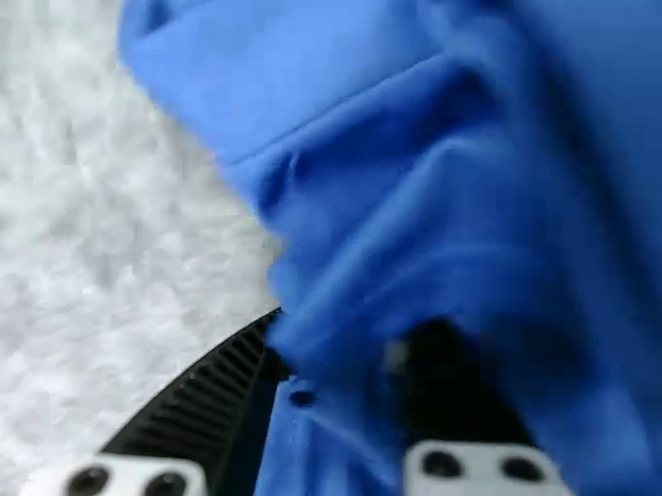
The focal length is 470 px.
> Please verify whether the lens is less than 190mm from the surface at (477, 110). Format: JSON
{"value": true}
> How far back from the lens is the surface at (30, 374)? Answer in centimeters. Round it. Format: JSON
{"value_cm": 13}
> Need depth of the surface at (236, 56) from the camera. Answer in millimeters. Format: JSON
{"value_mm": 91}
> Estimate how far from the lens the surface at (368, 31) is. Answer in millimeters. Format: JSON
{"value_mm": 88}
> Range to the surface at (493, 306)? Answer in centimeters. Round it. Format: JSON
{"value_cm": 11}
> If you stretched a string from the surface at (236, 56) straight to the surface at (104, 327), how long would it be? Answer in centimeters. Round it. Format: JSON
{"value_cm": 8}
